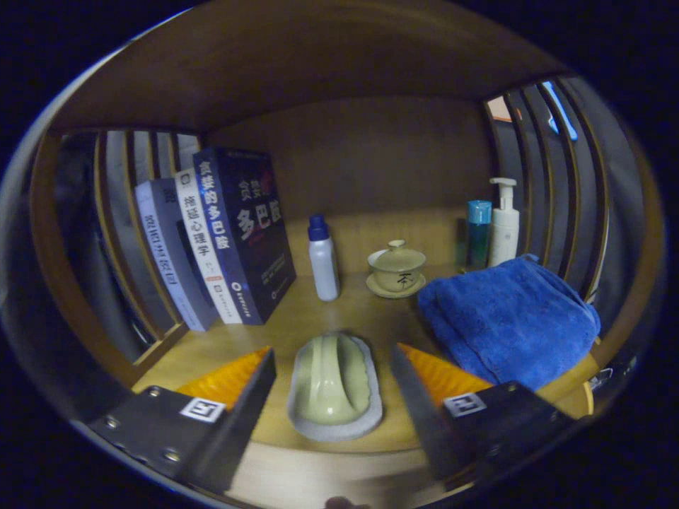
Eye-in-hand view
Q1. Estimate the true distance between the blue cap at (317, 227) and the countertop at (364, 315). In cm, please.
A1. ~15.2 cm

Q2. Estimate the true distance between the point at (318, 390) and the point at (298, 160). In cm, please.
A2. ~39.1 cm

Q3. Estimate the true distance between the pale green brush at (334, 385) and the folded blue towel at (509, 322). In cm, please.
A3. ~15.9 cm

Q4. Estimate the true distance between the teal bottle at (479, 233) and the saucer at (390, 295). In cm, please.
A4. ~17.7 cm

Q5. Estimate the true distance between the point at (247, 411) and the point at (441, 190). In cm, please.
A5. ~42.9 cm

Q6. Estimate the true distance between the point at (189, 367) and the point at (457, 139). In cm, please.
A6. ~57.8 cm

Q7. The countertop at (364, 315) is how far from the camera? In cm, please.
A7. ~30.0 cm

